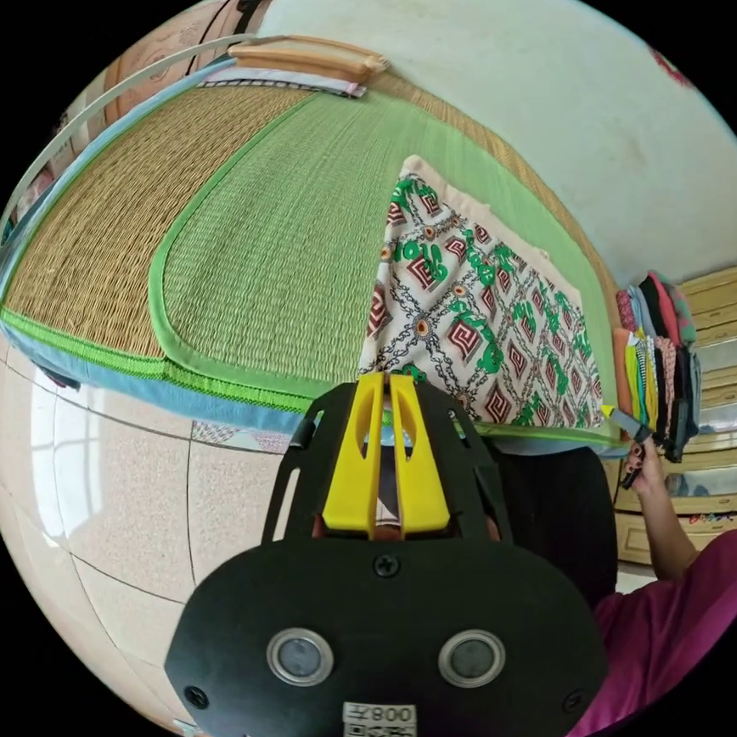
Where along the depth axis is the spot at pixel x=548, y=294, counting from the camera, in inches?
approx. 19.3 inches

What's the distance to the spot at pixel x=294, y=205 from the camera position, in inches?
approx. 11.1 inches

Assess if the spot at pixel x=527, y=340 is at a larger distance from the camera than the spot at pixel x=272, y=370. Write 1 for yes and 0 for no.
1

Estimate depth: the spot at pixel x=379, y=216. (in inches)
approx. 13.3 inches

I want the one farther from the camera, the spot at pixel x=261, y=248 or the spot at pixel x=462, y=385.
the spot at pixel x=462, y=385

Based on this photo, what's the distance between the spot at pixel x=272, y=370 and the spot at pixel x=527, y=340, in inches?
approx. 17.4 inches

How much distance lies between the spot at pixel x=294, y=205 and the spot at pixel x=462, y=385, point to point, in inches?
approx. 13.4 inches

